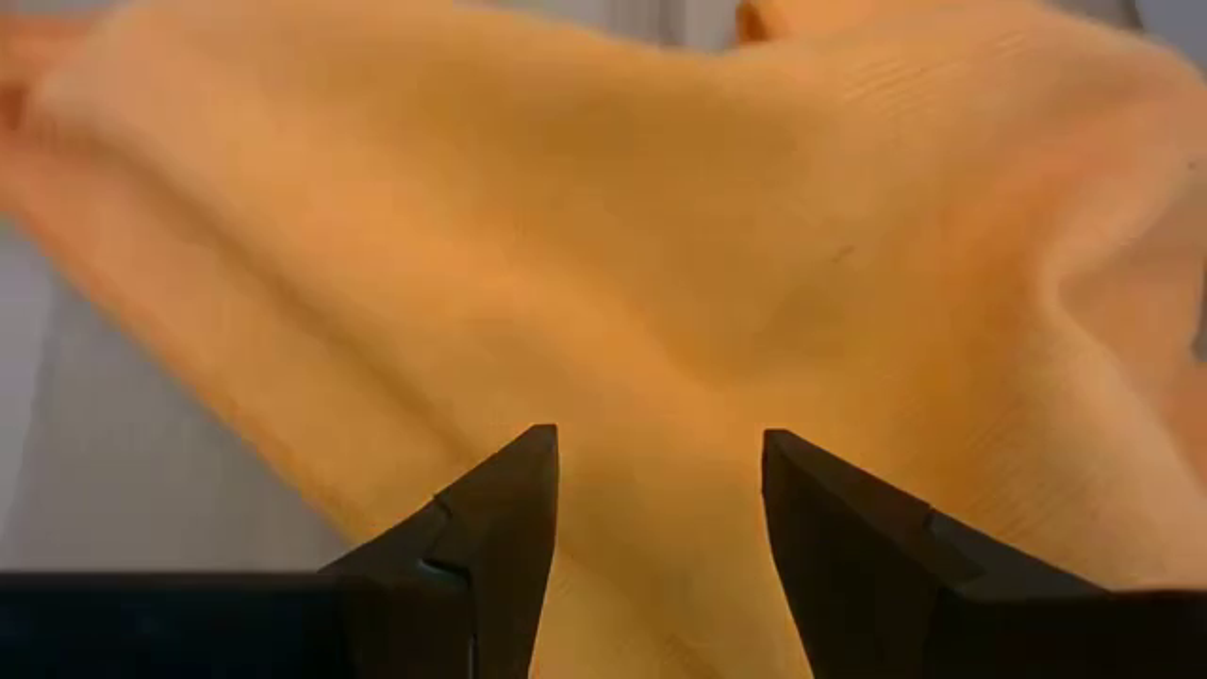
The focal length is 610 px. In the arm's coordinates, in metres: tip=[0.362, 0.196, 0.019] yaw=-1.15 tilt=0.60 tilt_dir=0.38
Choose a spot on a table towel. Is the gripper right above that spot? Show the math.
Table towel: at (642, 378)
Spot straight below the gripper: (661, 449)
Error right in the image ~ -0.003 m
Error up in the image ~ 0.015 m
Image right, in the arm's axes = (cos(yaw), sin(yaw)) = (cos(-1.15), sin(-1.15)) = (0.408, -0.913)
Image up, in the arm's axes = (-sin(yaw), cos(yaw)) = (0.913, 0.408)
Move = error right * image right + error up * image up = -0.003 * (0.408, -0.913) + 0.015 * (0.913, 0.408) = (0.012, 0.009) m
Target = tip + move = (0.362, 0.196) + (0.012, 0.009) = (0.374, 0.205) m
Distance to move = sqrt(0.012**2 + 0.009**2) = 0.015 m
Lined up (within 0.02 m)? 0.015 < 0.02, so yes
